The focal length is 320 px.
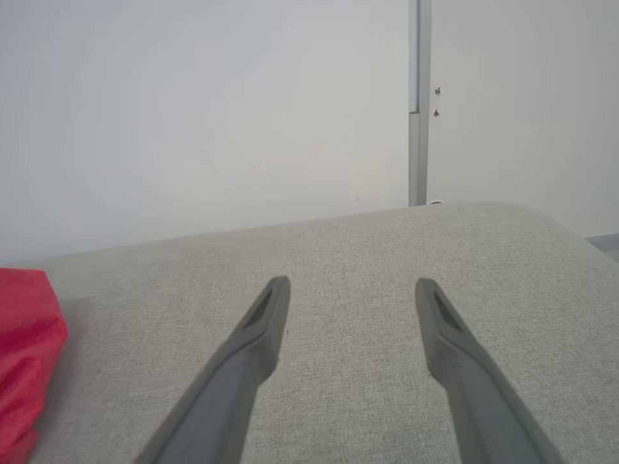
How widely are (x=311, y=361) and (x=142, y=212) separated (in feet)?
1.548

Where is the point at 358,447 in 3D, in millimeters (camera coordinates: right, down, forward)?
(27, 118, 173)

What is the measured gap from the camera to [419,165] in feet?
2.012

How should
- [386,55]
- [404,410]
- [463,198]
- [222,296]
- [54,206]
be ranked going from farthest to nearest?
[463,198] → [54,206] → [386,55] → [222,296] → [404,410]

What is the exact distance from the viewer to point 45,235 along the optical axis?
590 mm

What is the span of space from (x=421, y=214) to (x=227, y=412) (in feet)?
1.218

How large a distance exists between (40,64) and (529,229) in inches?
26.69

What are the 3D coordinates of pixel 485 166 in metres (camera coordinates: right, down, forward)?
(0.371, -0.138, 0.635)

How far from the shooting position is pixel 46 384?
22.4 centimetres

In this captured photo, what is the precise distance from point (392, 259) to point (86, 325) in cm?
28.0

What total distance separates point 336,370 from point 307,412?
32 millimetres

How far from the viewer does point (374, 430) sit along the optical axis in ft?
0.585

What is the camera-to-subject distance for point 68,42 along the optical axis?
1.521 feet

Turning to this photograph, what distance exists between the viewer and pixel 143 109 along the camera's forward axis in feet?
1.665

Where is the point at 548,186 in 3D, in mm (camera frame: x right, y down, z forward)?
(543, -104, 666)

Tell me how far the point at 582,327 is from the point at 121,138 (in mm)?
617

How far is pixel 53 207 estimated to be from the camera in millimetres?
568

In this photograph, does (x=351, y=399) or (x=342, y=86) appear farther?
(x=342, y=86)

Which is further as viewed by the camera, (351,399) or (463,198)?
(463,198)

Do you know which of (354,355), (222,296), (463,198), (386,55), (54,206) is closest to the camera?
(354,355)

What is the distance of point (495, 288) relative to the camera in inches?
10.09

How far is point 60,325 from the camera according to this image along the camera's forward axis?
0.255m
